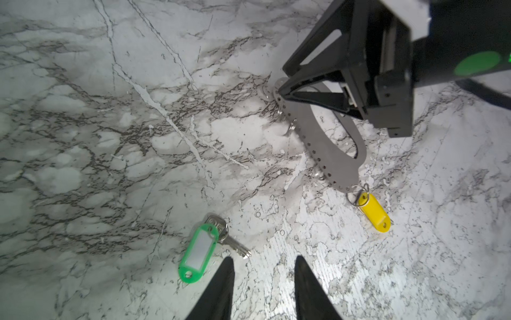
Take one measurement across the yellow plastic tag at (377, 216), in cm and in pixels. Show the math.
Physical size ≈ 5.2 cm
Edge pixels: (357, 194), (389, 228)
Size in pixels = √((389 - 357)² + (228 - 194)²) = 47 px
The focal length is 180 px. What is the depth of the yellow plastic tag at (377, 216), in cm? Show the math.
Depth = focal length × physical size / size in pixels = 180 × 5.2 / 47 = 19.9 cm
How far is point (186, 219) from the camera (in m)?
0.168
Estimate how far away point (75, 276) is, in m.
0.142
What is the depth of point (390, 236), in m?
0.213
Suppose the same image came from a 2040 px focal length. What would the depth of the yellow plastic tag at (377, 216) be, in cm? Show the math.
Depth = focal length × physical size / size in pixels = 2040 × 5.2 / 47 = 225.7 cm
